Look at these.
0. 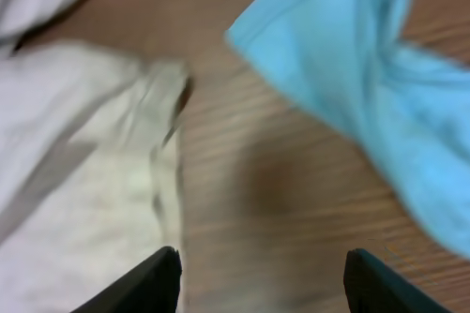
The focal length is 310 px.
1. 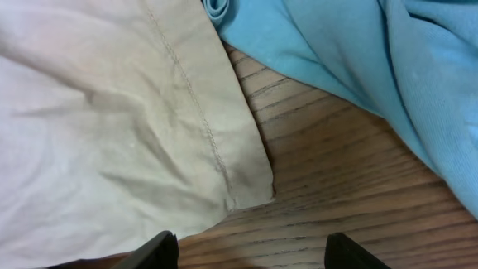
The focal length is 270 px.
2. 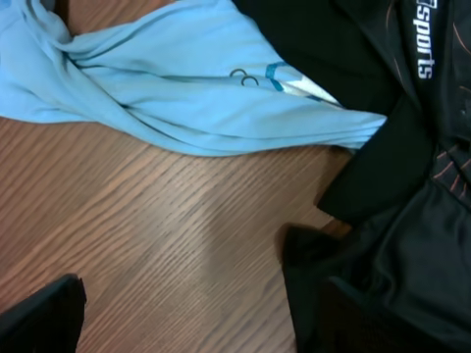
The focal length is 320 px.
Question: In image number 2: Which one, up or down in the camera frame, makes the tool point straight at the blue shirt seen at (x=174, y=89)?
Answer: up

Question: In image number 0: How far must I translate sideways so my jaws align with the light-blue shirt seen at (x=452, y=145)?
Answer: 5.7 in to the right

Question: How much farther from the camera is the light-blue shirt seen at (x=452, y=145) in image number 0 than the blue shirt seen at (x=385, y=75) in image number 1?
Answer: 4.2 in

